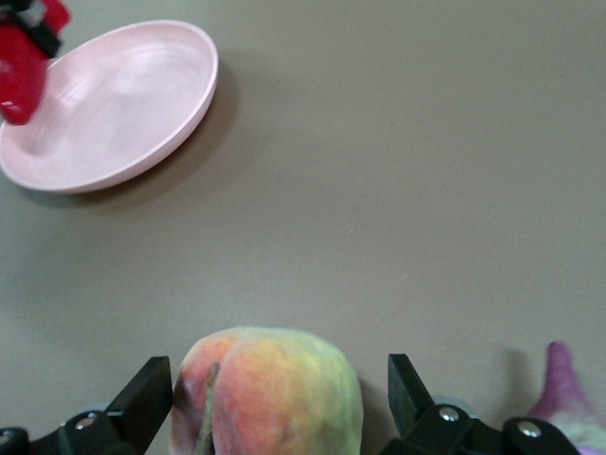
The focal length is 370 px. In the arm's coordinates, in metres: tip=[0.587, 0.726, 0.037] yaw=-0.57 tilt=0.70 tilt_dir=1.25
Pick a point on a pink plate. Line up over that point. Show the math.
Pink plate: pixel (131, 92)
Going straight down, the gripper lands at: (281, 362)
Gap right in the image ≈ -0.155 m
Gap up in the image ≈ 0.253 m
Image right, in the arm's axes = (cos(yaw), sin(yaw)) = (cos(-0.57), sin(-0.57)) = (0.842, -0.540)
Image up, in the arm's axes = (-sin(yaw), cos(yaw)) = (0.540, 0.842)
Move = gap right × image right + gap up × image up = -0.155 × (0.842, -0.540) + 0.253 × (0.540, 0.842) = (0.006, 0.297) m
New position = tip + move = (0.587, 0.726) + (0.006, 0.297) = (0.593, 1.023) m
Length of the move = √(0.006² + 0.297²) = 0.297 m
Lined up to begin with (within 0.02 m)? 0.297 ≥ 0.02, so no
